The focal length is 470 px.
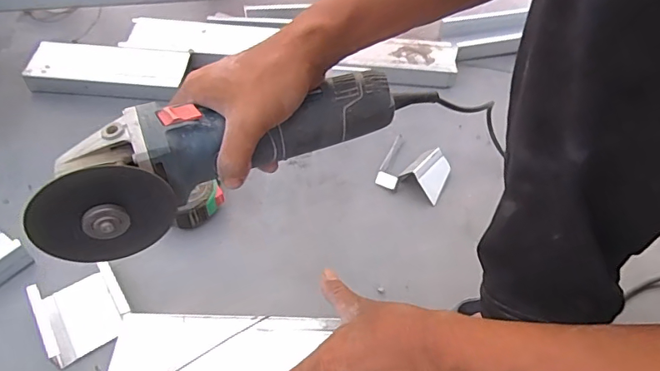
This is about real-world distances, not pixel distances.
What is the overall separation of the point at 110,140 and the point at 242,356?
8.77 inches

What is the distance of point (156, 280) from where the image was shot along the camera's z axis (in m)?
0.475

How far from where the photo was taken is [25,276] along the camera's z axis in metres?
0.478

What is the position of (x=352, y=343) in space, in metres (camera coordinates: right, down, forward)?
(0.017, 0.119, 0.357)

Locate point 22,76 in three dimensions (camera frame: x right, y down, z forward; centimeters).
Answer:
(-43.9, -15.6, 67.6)

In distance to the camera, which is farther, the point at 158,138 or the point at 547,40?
the point at 158,138

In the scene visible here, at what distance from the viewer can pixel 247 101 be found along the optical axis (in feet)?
1.103

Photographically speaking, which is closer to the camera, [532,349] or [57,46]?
[532,349]

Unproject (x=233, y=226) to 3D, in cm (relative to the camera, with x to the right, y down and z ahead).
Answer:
(-11.2, 4.8, 55.3)

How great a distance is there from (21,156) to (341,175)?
42.5cm

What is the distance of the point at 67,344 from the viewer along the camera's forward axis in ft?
1.505

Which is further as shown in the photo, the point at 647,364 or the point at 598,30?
the point at 647,364

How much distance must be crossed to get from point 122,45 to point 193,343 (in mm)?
486

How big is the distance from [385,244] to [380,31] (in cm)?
26.8

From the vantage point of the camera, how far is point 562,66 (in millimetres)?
215

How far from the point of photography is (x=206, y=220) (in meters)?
0.554

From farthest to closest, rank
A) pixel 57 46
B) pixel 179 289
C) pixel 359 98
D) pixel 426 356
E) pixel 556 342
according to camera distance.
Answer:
1. pixel 57 46
2. pixel 179 289
3. pixel 359 98
4. pixel 426 356
5. pixel 556 342

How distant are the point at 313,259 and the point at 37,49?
522 millimetres

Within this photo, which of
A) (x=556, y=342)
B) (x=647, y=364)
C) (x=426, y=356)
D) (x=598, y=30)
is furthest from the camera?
(x=426, y=356)

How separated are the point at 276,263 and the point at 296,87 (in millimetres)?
239

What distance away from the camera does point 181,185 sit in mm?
354

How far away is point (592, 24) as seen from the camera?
0.630 ft

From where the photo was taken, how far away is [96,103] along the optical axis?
2.240 feet
